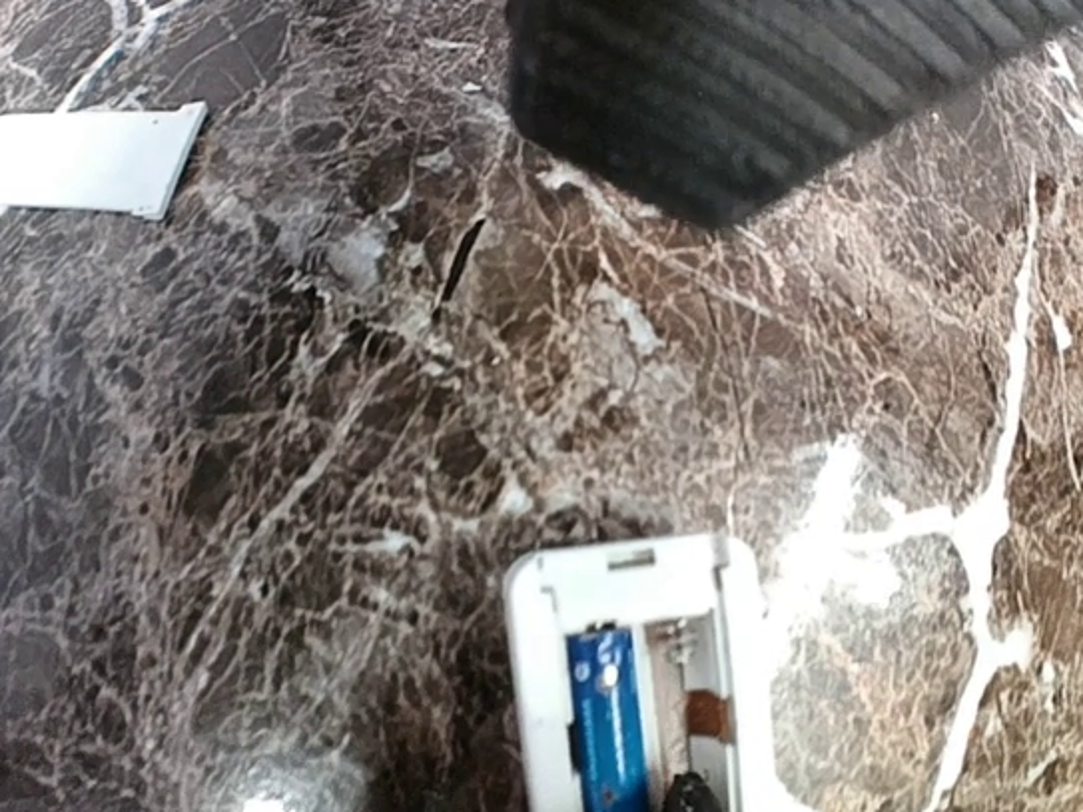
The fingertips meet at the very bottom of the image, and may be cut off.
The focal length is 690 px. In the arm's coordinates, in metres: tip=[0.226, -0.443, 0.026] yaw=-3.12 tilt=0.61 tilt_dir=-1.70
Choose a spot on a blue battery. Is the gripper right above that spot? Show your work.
Blue battery: at (599, 657)
Where the gripper would land: (561, 808)
Offset right in the image: about 0.005 m
Offset up in the image: about 0.024 m
Image right, in the arm's axes = (cos(yaw), sin(yaw)) = (cos(-3.12), sin(-3.12)) = (-1.000, -0.022)
Image up, in the arm's axes = (-sin(yaw), cos(yaw)) = (0.022, -1.000)
Move = offset right * image right + offset up * image up = 0.005 * (-1.000, -0.022) + 0.024 * (0.022, -1.000) = (-0.004, -0.024) m
Target = tip + move = (0.226, -0.443) + (-0.004, -0.024) = (0.222, -0.467) m
Distance to move = sqrt((-0.004)^2 + (-0.024)^2) = 0.024 m
Lined up (within 0.02 m)? 0.024 >= 0.02, so no
